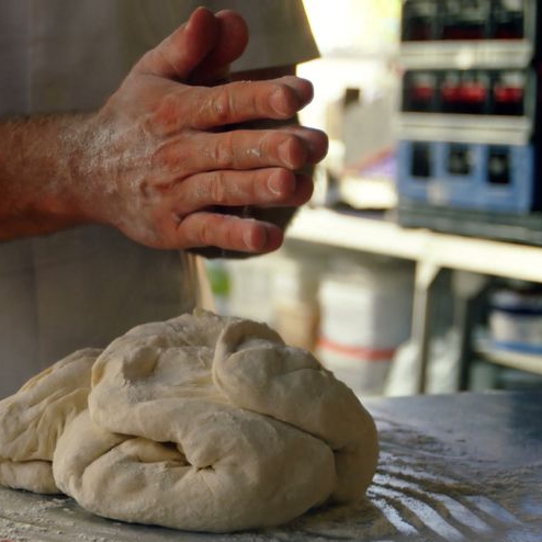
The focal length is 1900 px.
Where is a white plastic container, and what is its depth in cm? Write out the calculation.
Position in the image: (364, 322)
Opposite edges: (353, 388), (374, 263)
Size in pixels = √((374 − 353)² + (388 − 263)²) = 127 px
Actual size ≈ 24.6 cm
Distance = focal length × actual size ÷ size in pixels = 1900 × 24.6 ÷ 127 = 368.0 cm
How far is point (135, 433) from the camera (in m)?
1.686
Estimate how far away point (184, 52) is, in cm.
177.1
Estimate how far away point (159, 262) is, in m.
2.067
